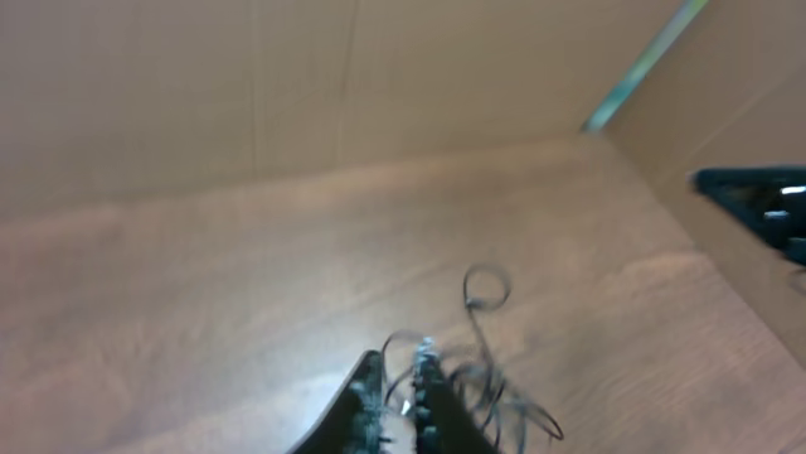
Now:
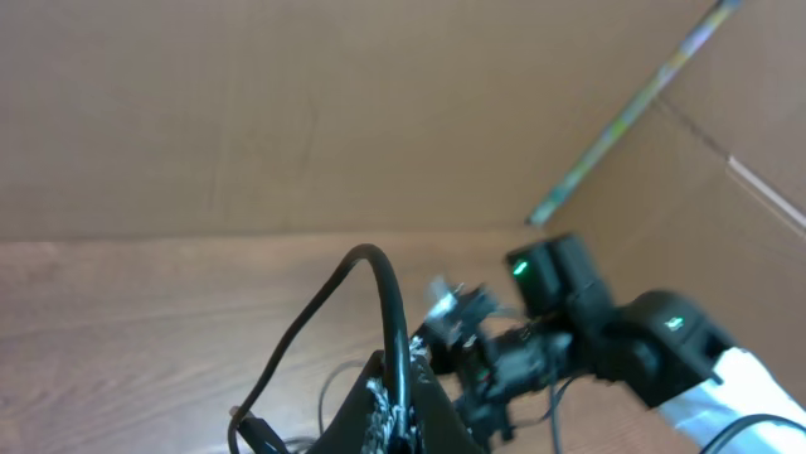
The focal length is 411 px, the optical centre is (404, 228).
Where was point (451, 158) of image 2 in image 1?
[502, 63]
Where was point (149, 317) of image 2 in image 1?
[215, 267]
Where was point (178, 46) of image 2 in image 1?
out of view
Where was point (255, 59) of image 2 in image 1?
out of view
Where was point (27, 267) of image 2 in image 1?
[93, 231]
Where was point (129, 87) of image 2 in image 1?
[146, 27]
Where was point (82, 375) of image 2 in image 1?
[166, 328]
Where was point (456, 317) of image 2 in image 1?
moved
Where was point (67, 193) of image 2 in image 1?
[111, 153]
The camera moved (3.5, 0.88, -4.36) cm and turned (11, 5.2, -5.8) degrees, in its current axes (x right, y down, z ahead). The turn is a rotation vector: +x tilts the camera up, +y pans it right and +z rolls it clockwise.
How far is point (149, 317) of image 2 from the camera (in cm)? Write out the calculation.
Match in image 1: (215, 267)
Lens distortion: small
With the camera's turn undone = (215, 267) rotated by (-11, -5.2, 5.8) degrees = (153, 330)
Shift in y = 330 - 317 = 13 px
Pixels from centre = 330 - 228 = 102 px
Depth = (focal length * move down - pixels from centre * move ahead) / shift = (411 * 0.88 - 102 * (-4.36)) / 13 = (361.68 - (-444.72)) / 13 = 806.4 / 13 = 62.0 cm
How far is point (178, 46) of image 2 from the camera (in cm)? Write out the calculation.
Match in image 1: out of view, so can't triangulate
Depth ≈ 52.1 cm
